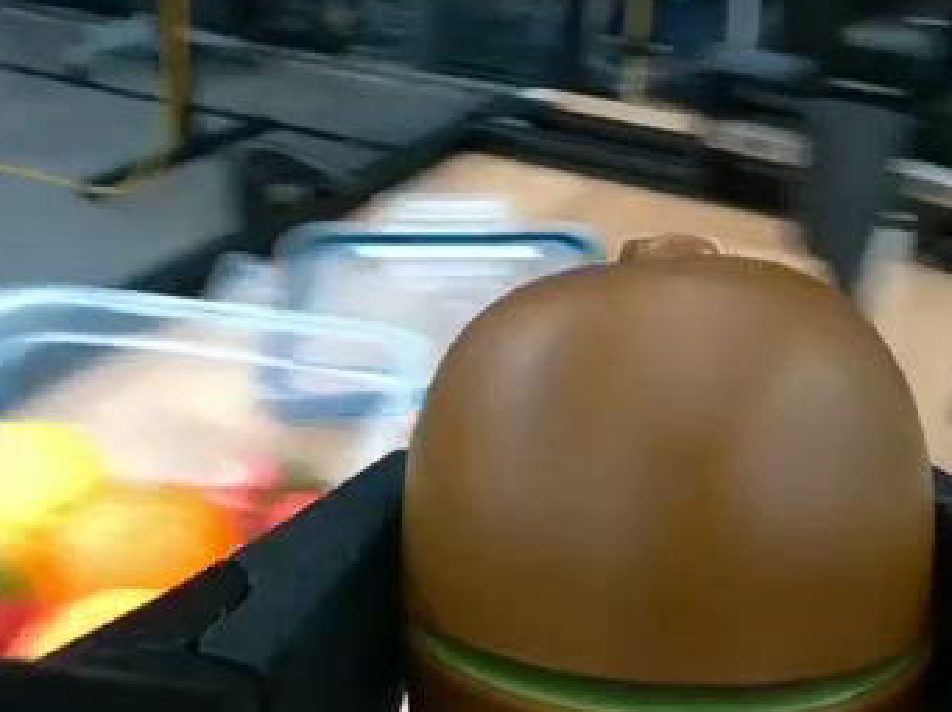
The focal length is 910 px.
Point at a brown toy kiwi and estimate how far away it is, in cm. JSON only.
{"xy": [660, 503], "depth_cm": 7.4}
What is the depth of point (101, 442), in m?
0.357
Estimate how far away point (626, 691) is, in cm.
7.4
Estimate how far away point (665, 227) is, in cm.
57.0
